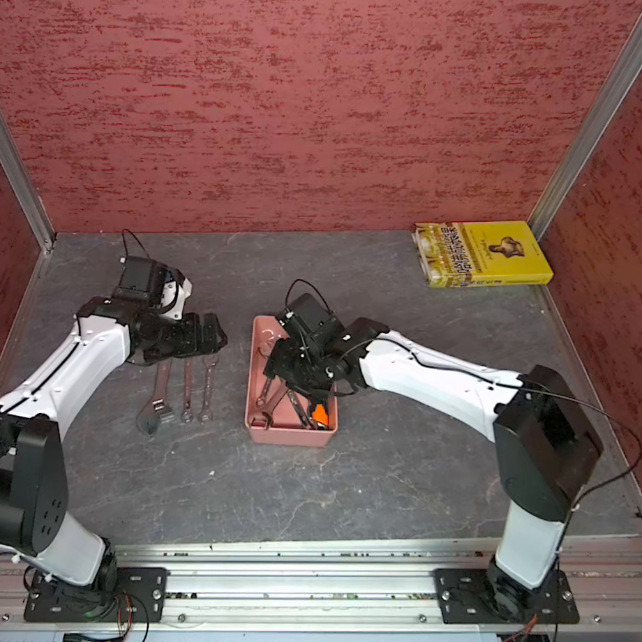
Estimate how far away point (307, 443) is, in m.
0.903
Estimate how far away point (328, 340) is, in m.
0.698
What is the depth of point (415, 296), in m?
1.130
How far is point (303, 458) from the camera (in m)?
0.894
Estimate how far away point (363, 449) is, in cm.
90.6
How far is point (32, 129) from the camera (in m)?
1.045
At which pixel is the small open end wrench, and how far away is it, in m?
(206, 416), 0.940 m
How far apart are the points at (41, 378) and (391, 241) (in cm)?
92.7
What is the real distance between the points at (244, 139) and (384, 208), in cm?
38.3
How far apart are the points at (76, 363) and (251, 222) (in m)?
0.760
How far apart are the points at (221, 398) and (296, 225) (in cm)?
48.8
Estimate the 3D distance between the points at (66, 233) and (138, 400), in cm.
51.6
